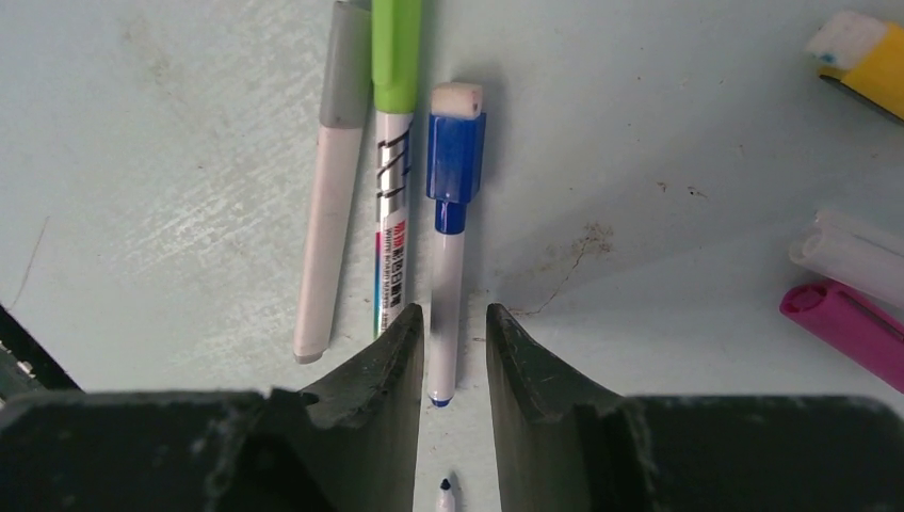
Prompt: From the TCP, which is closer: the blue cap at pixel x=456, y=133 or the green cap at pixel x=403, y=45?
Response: blue cap

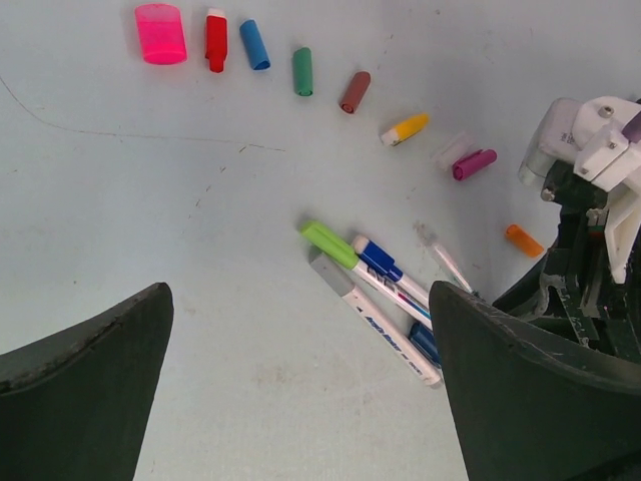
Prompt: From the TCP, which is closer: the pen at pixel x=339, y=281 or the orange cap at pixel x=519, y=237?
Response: pen

